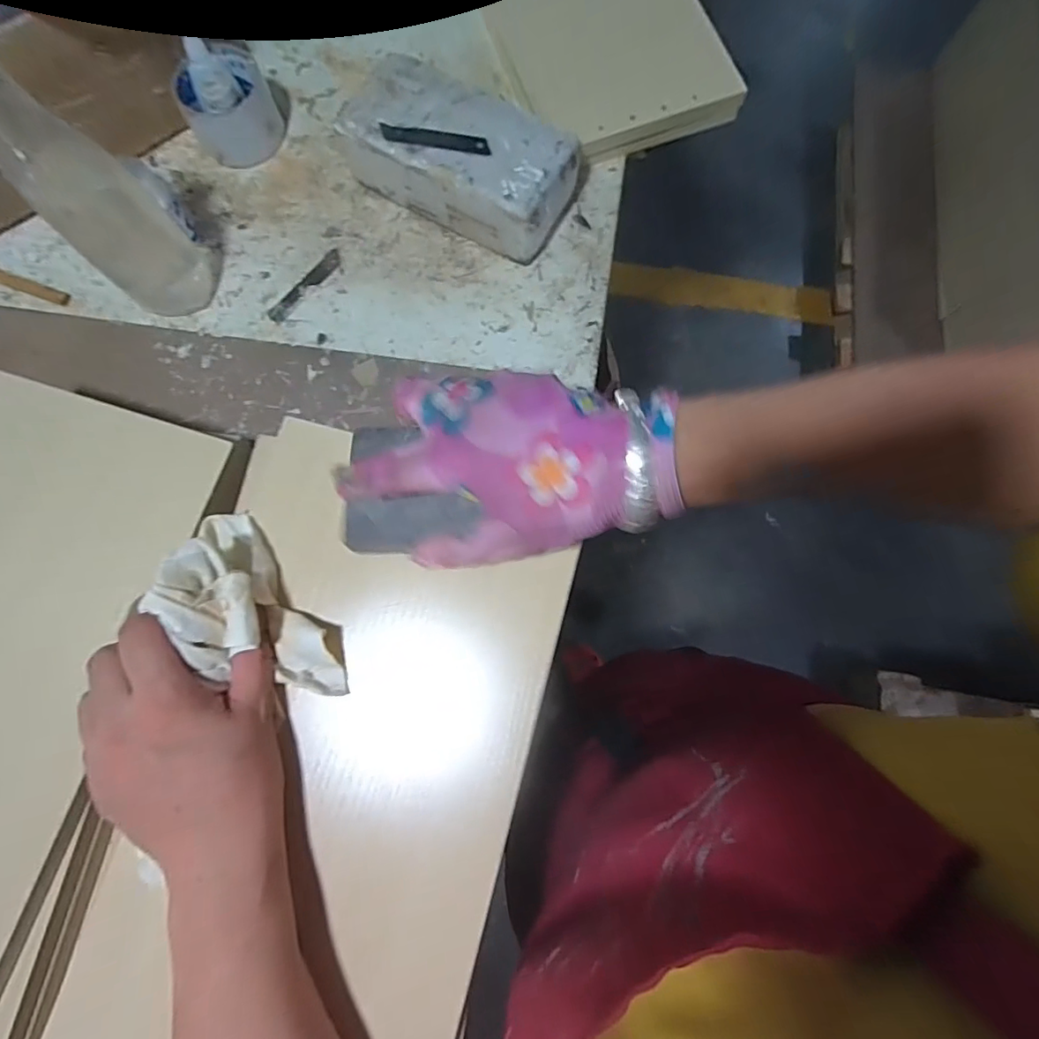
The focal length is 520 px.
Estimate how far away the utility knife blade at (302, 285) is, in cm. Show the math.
Edge pixels: (270, 320), (339, 252)
Real size ≈ 9.2 cm
Size in the image = √((339 − 270)² + (320 − 252)²) = 97 px
Distance from the camera = focal length × real size / size in the image = 520 × 9.2 / 97 = 49.3 cm
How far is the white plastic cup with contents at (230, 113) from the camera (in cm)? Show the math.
Edge pixels: (201, 41), (271, 158)
Real size ≈ 13.1 cm
Size in the image = √((271 − 201)² + (158 − 41)²) = 136 px
Distance from the camera = focal length × real size / size in the image = 520 × 13.1 / 136 = 50.1 cm
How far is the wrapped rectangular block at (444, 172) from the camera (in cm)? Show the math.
Edge pixels: (346, 100), (566, 210)
Real size ≈ 22.7 cm
Size in the image = √((566 − 346)² + (210 − 100)²) = 246 px
Distance from the camera = focal length × real size / size in the image = 520 × 22.7 / 246 = 48.0 cm
